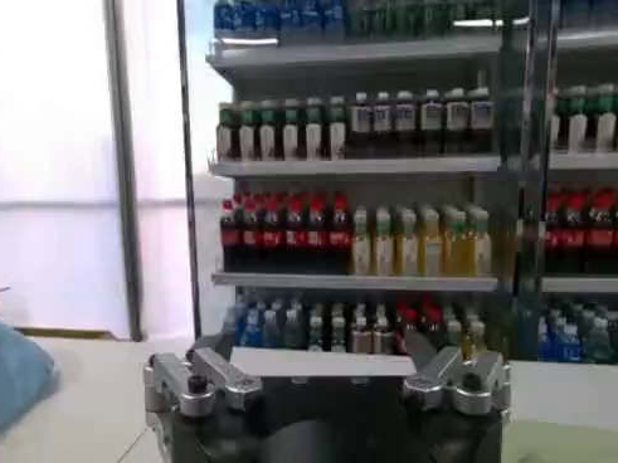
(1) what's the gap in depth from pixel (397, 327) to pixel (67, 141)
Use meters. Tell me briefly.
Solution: With pixel (397, 327) set to zero depth, pixel (67, 141) sits at 0.72 meters.
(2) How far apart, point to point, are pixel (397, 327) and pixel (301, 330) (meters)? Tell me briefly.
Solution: As the crow flies, pixel (397, 327) to pixel (301, 330) is 0.31 meters.
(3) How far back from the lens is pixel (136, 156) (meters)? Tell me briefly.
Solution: The camera sees pixel (136, 156) at a depth of 2.02 meters.
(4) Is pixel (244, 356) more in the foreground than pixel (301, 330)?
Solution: yes
